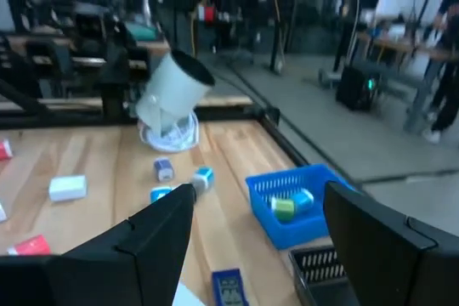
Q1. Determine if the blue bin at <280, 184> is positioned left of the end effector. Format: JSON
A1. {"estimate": false}

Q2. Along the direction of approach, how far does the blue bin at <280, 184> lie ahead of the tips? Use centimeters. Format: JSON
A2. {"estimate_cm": 31.6}

